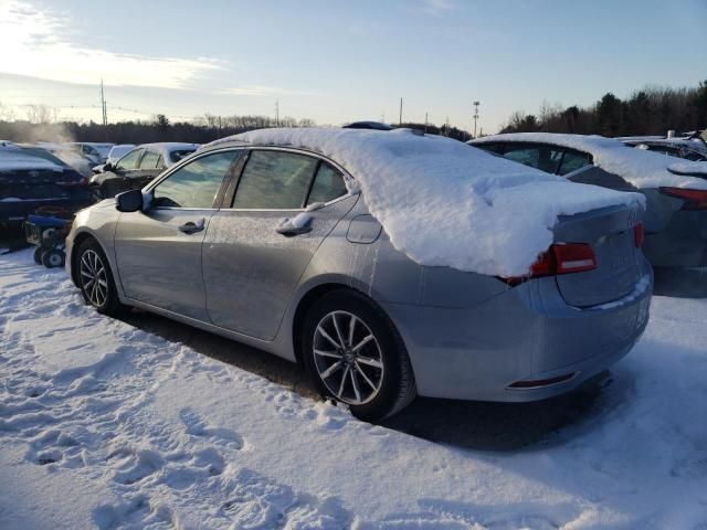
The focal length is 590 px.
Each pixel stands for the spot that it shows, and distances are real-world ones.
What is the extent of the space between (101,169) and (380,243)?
14.2m

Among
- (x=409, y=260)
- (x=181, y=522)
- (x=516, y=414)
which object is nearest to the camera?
(x=181, y=522)

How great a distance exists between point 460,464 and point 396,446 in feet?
1.08

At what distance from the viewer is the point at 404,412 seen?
3.39m

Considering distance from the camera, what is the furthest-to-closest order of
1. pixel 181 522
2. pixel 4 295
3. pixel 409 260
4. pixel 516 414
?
1. pixel 4 295
2. pixel 516 414
3. pixel 409 260
4. pixel 181 522

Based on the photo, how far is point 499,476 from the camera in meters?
2.68

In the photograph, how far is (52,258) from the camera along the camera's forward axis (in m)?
7.09

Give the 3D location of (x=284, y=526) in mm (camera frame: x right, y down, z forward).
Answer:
(-273, 1034, 2320)

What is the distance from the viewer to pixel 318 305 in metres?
3.27

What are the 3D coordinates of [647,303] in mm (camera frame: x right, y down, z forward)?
(1619, 210, 3223)

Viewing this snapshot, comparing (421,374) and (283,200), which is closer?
(421,374)

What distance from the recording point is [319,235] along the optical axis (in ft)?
10.7

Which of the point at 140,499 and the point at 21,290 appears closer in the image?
the point at 140,499

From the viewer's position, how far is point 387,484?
2613 millimetres

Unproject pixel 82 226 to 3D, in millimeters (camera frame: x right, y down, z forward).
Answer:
(-2384, -335, 5152)

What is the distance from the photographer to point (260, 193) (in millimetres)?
3779

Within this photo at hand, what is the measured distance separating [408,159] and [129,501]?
2.26 meters

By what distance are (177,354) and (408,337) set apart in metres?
1.97

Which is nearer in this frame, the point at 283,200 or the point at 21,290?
the point at 283,200

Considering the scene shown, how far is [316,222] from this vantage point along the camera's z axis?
131 inches

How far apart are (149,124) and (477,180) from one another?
244ft

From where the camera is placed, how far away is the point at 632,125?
4962 cm

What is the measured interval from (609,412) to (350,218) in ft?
5.82
